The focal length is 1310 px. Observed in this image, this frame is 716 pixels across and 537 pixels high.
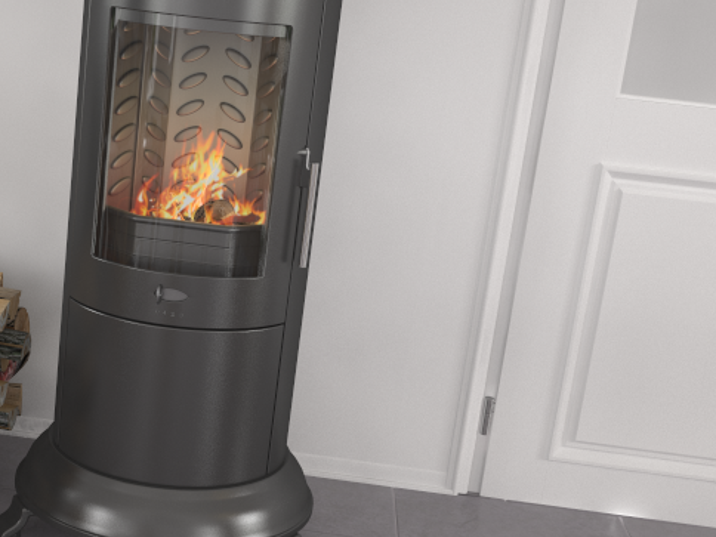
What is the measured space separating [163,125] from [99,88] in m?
0.15

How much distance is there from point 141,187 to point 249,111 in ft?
0.73

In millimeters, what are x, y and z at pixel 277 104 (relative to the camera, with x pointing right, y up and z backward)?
(-137, 277, -2233)

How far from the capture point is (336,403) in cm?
293

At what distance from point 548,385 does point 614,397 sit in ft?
0.47

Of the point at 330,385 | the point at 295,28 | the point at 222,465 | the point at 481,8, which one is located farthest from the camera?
the point at 330,385

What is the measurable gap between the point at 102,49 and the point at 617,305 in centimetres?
127

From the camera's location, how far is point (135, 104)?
2.20 metres

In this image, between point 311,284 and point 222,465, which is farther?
point 311,284

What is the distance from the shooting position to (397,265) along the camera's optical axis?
9.38ft

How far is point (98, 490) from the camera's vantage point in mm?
2326

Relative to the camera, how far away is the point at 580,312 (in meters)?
2.88

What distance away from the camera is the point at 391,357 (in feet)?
9.52

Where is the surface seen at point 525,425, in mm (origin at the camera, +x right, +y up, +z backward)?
(367, -347, -2943)

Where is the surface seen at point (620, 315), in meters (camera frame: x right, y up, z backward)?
(0.56, -0.10, -2.89)

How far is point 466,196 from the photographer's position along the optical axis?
2.82 metres

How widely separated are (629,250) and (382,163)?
551 mm

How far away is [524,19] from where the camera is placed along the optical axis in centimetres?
274

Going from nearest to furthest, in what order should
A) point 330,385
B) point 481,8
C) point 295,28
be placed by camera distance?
point 295,28 < point 481,8 < point 330,385

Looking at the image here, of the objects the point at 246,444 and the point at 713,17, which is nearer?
the point at 246,444

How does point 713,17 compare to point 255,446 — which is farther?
point 713,17

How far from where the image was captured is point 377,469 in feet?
9.71

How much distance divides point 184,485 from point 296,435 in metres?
0.63
